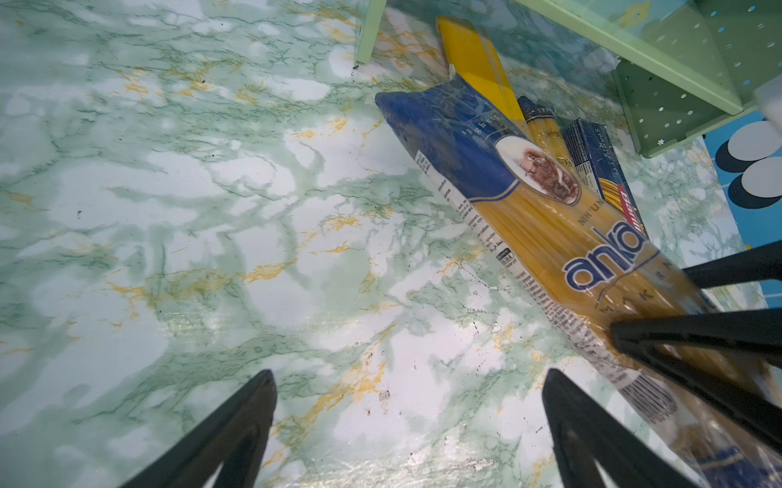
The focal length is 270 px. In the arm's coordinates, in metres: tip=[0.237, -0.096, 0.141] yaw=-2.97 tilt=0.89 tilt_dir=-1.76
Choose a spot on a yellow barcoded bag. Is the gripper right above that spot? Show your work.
Yellow barcoded bag: at (596, 275)
Going straight down, the gripper lands at: (337, 357)
Error right in the image: about 0.108 m
Error up in the image: about 0.041 m
Image right, in the arm's axes = (cos(yaw), sin(yaw)) = (cos(-2.97), sin(-2.97)) = (-0.985, -0.171)
Image up, in the arm's axes = (-sin(yaw), cos(yaw)) = (0.171, -0.985)
Move = error right * image right + error up * image up = 0.108 * (-0.985, -0.171) + 0.041 * (0.171, -0.985) = (-0.099, -0.059) m
Target = tip + move = (0.237, -0.096) + (-0.099, -0.059) = (0.138, -0.155) m
Length of the move = sqrt((-0.099)^2 + (-0.059)^2) = 0.115 m
Lined up (within 0.02 m)? 0.115 >= 0.02, so no
